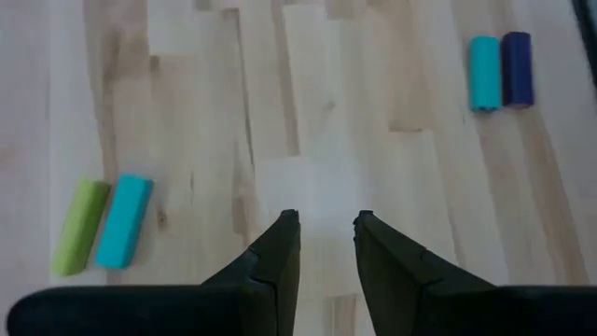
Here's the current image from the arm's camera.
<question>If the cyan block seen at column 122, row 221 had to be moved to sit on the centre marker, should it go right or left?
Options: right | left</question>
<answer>right</answer>
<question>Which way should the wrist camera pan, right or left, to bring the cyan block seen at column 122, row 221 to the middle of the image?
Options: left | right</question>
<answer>left</answer>
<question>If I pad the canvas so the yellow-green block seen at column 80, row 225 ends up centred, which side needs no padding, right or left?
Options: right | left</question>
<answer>right</answer>
